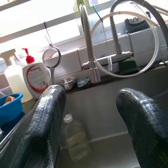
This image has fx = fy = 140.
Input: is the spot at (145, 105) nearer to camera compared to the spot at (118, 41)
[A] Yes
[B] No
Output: A
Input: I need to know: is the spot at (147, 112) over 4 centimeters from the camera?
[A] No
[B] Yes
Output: B
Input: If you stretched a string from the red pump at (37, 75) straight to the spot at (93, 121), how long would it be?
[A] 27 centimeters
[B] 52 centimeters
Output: A
